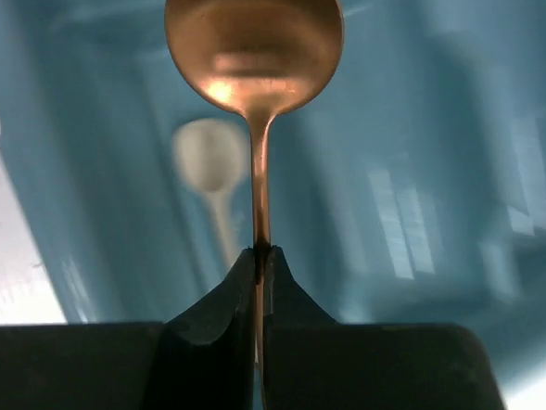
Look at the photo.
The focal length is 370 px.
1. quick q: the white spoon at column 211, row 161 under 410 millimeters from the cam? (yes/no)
yes
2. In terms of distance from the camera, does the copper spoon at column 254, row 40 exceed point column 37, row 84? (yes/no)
no
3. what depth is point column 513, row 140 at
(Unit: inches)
about 12.0 inches
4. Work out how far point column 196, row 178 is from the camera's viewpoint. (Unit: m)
about 0.215 meters
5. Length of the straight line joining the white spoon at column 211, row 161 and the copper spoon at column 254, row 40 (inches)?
about 4.4 inches
